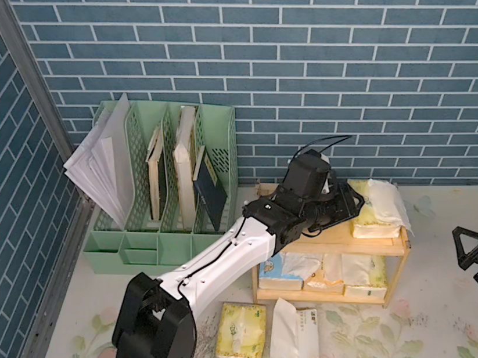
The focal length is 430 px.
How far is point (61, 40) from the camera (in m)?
0.938
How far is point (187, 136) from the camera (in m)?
0.960
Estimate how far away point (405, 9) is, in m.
0.888
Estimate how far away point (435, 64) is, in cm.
98.3
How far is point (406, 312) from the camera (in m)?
0.988
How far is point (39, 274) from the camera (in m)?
1.044
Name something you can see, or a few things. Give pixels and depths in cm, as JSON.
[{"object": "thin beige book", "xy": [155, 152], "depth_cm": 101.3}, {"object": "white paper stack", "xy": [102, 171], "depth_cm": 92.9}, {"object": "orange beige tissue pack", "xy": [318, 281], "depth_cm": 96.0}, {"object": "dark blue book", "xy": [208, 184], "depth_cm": 110.7}]
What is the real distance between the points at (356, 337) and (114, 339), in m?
0.561
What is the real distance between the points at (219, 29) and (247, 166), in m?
0.391
